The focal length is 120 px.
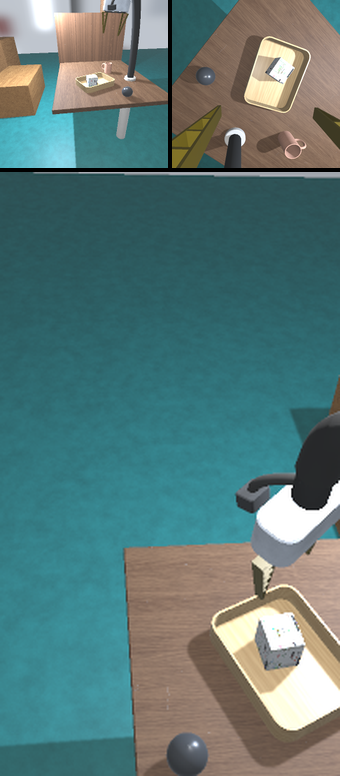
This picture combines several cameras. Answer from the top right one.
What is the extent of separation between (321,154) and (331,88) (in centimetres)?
33.1

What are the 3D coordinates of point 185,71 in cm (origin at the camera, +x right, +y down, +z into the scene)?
(-26.9, -4.8, 45.0)

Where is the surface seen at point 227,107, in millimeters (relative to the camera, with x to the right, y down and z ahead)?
(-118, 96, 494)

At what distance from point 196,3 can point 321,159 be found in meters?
1.383

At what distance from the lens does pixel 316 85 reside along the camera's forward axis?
525mm

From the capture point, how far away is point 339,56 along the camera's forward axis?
0.516 metres

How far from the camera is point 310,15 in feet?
1.553

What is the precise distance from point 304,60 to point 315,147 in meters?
0.418

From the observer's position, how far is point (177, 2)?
97.7cm

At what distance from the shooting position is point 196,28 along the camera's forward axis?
3.366 feet

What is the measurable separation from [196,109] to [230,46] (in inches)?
11.46

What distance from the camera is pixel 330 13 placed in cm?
114.6

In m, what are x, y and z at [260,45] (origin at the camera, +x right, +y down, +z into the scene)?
(0.014, -0.135, 0.425)

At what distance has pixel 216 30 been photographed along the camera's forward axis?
441 millimetres

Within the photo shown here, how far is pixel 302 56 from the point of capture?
1.618 ft

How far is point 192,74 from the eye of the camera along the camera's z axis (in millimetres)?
455
